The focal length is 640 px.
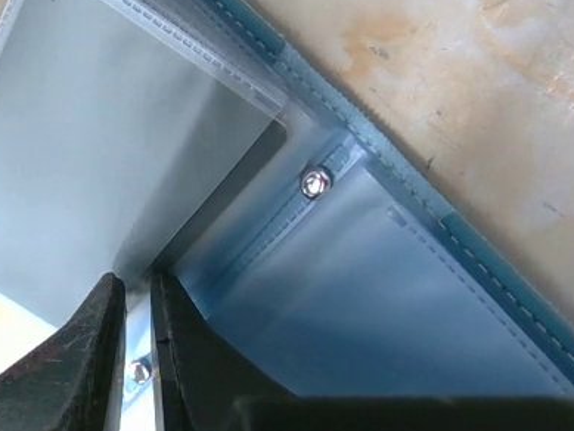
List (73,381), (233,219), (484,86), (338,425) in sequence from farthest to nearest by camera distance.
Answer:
(233,219)
(484,86)
(73,381)
(338,425)

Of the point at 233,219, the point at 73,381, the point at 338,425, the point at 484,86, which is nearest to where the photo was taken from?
the point at 338,425

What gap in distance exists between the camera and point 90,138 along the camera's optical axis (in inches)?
4.81

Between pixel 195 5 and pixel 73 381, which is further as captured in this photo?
pixel 195 5

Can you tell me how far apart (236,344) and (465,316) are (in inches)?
1.91

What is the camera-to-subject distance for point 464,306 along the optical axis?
0.386 feet

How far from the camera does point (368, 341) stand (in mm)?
127

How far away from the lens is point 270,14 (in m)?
0.128

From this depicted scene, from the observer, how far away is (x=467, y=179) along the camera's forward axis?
11.6cm

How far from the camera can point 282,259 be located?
0.433 ft

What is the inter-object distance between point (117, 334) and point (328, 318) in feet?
0.137

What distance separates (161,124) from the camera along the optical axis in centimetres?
11.9

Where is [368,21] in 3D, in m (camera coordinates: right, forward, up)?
(0.014, 0.119, 0.035)

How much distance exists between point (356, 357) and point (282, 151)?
4.2 cm

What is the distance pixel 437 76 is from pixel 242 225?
47 millimetres

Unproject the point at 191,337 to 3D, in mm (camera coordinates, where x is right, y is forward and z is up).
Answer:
(-16, 102, -20)

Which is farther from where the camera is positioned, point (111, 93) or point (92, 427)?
point (111, 93)

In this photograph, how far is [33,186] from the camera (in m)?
0.130

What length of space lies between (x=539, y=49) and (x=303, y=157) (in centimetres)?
4.2

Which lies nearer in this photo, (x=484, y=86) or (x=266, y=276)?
(x=484, y=86)

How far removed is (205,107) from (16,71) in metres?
0.038

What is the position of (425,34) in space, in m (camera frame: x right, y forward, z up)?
(0.023, 0.114, 0.031)

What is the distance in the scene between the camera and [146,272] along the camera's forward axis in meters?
0.140
